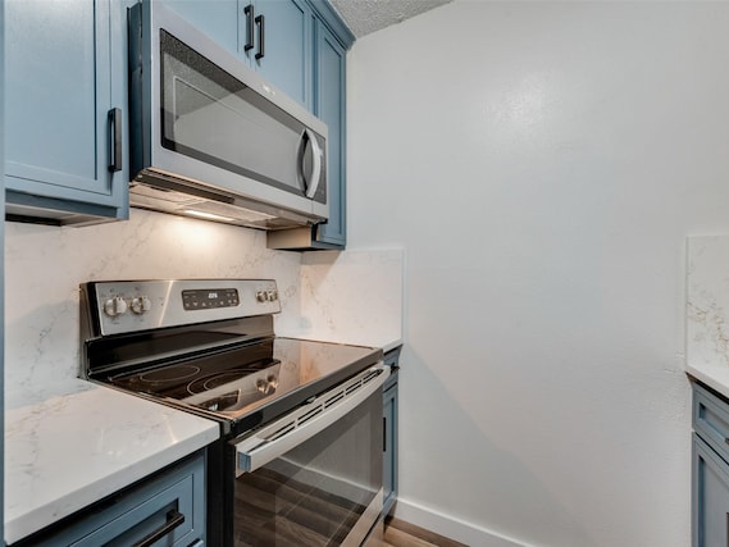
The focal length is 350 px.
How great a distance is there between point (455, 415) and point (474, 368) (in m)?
0.23

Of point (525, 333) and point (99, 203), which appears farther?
point (525, 333)

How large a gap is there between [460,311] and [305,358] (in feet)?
2.27

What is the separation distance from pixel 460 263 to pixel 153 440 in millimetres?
1247

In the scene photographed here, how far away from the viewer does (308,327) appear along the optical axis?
1843 millimetres

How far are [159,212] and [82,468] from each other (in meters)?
0.91

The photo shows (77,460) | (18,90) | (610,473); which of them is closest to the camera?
(77,460)

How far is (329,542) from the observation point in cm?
101

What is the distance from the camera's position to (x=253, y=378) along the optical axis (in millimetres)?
999

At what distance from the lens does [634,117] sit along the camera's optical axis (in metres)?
1.25

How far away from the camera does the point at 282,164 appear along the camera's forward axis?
1.21 metres

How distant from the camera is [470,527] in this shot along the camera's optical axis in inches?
57.9

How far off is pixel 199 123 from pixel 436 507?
5.66 feet

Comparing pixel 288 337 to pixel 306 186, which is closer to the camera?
pixel 306 186

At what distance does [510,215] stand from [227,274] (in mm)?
1183

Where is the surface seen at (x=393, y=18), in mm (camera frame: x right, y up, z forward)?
(132, 1159, 1603)

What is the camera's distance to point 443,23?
155 centimetres

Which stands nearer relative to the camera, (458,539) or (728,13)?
(728,13)

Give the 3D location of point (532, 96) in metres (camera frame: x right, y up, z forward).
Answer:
(0.66, 0.69, 1.39)

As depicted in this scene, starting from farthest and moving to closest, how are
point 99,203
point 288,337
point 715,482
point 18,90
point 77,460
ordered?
1. point 288,337
2. point 715,482
3. point 99,203
4. point 18,90
5. point 77,460

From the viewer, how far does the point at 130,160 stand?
2.72ft

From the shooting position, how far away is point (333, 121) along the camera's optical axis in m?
1.64

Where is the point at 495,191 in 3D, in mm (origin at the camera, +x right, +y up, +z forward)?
(534, 337, 1456)
